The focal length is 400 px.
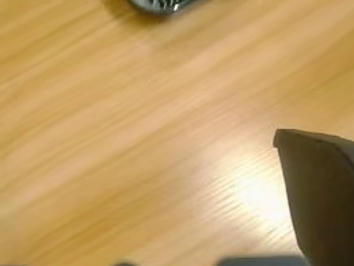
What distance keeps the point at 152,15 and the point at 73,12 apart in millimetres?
64

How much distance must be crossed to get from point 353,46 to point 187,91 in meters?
0.148

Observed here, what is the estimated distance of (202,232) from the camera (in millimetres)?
316

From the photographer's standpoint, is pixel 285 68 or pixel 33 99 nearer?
pixel 33 99

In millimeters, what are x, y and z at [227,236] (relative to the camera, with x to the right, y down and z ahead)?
(40, 82, 319)

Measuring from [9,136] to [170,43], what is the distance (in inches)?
5.86

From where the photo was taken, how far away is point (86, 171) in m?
0.306

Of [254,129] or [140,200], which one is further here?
[254,129]

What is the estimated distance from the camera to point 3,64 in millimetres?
309

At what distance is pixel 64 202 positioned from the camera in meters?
0.297

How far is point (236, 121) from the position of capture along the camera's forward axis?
0.341 metres

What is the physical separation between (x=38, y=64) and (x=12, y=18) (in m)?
0.043

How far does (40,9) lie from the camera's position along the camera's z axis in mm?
325

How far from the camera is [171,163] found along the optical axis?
0.322m

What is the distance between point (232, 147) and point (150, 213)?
0.086 meters

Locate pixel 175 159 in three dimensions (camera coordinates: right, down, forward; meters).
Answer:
(-0.001, 0.021, 0.323)

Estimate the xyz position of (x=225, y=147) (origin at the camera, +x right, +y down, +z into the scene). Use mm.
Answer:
(39, 12, 334)

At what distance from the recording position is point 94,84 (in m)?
0.322

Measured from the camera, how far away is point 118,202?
0.306 m

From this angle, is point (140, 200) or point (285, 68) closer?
point (140, 200)

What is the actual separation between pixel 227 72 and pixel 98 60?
0.346 ft
